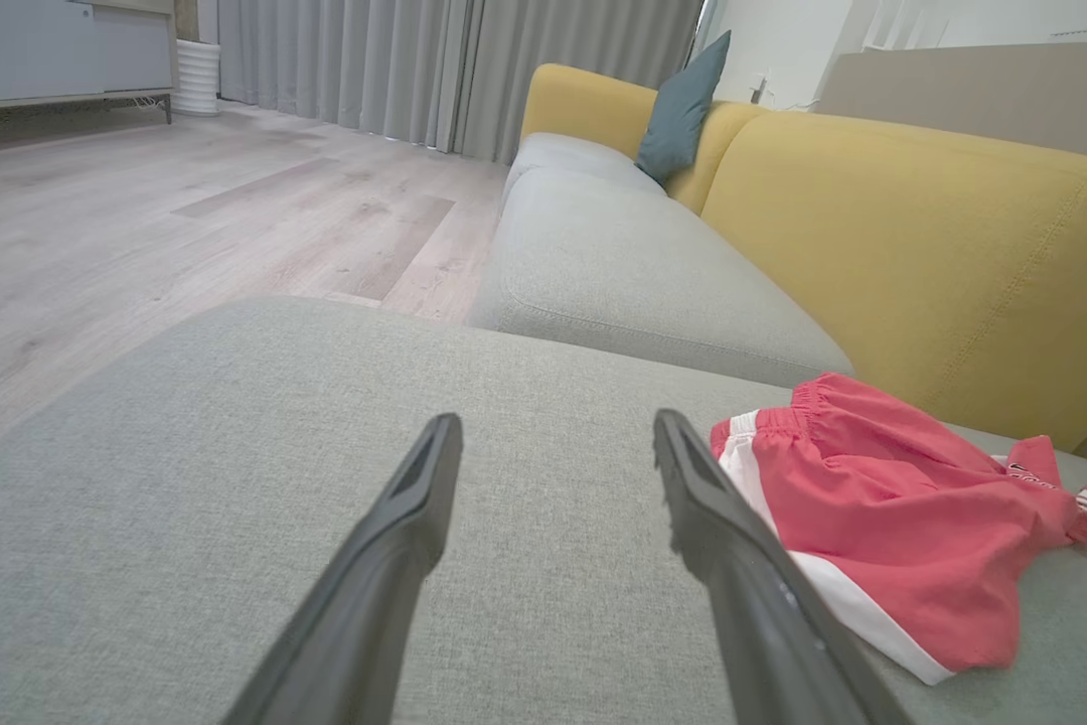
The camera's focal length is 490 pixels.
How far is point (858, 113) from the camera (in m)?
1.41
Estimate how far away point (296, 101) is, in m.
3.27
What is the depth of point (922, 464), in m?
0.34
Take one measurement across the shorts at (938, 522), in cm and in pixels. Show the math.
Real size ≈ 18.7 cm
Edges: (824, 375), (1019, 625)
Apparent size = sqrt((1019 - 824)^2 + (625 - 375)^2) = 317 px
